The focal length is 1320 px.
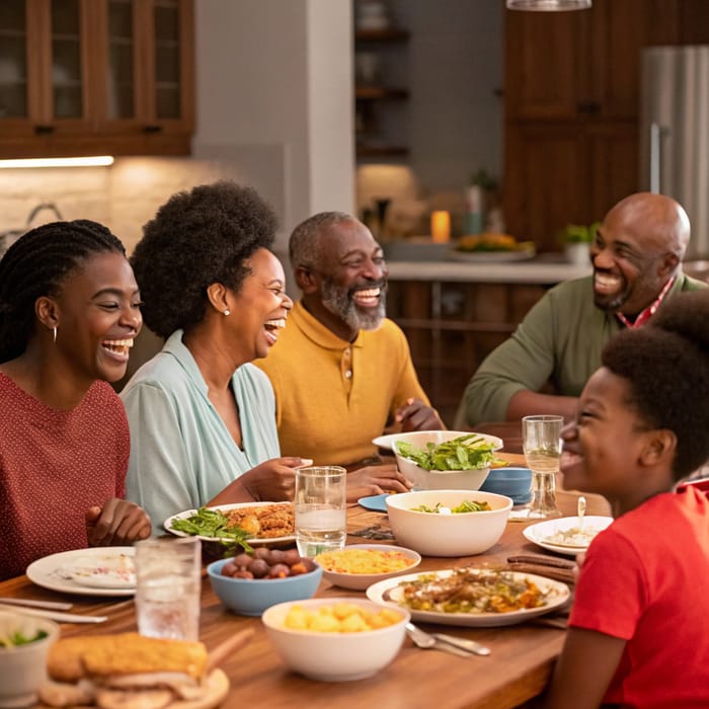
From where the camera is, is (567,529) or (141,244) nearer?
(567,529)

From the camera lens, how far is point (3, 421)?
7.43 feet

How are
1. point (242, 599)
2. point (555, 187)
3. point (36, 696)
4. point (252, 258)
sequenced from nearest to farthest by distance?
point (36, 696) < point (242, 599) < point (252, 258) < point (555, 187)

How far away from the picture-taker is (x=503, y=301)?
21.4 ft

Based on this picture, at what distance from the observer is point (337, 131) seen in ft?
19.8

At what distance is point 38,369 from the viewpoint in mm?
2342

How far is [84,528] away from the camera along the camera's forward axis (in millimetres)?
2381

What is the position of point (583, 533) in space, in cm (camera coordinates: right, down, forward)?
(40, 31, 229)

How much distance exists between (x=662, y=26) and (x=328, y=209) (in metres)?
2.92

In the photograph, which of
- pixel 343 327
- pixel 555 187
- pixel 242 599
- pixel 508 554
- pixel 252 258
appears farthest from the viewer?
pixel 555 187

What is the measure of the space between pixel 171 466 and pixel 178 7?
3987 mm

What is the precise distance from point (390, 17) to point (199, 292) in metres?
6.64

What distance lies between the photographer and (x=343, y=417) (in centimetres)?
347

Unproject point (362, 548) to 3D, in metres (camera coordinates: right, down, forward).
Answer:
(0.01, 0.32, 2.15)

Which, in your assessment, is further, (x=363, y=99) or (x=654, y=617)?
(x=363, y=99)

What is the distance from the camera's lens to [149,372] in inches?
105

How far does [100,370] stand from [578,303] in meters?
1.91

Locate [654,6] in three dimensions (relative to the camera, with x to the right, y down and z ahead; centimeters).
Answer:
(176, -204, 775)

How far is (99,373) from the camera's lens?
235 cm

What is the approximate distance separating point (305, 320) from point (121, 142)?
272cm

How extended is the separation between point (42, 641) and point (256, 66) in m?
4.81

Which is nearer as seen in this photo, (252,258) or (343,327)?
(252,258)

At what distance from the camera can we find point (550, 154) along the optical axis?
8.20 metres
